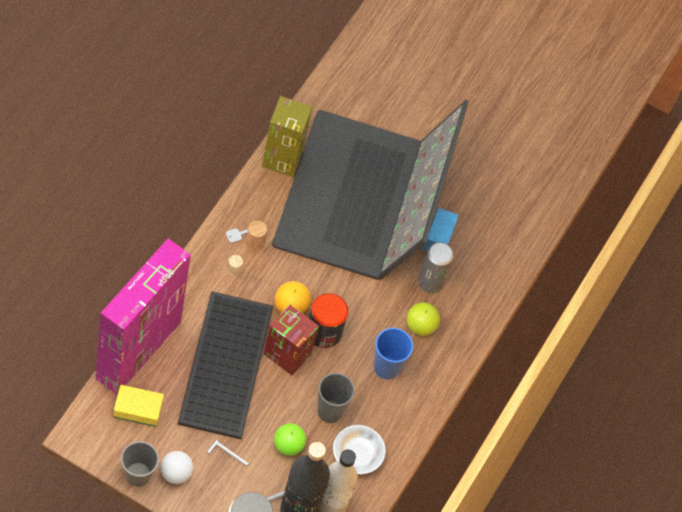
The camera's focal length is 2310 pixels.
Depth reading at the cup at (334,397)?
It's 4.62 metres away.

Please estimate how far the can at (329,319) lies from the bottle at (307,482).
Looks like 0.41 metres.

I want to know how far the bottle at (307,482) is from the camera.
The depth is 4.33 metres.

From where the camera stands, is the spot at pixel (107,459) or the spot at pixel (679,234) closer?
The spot at pixel (107,459), by the look of it.

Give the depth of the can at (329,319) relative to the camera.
I'd estimate 4.60 metres.

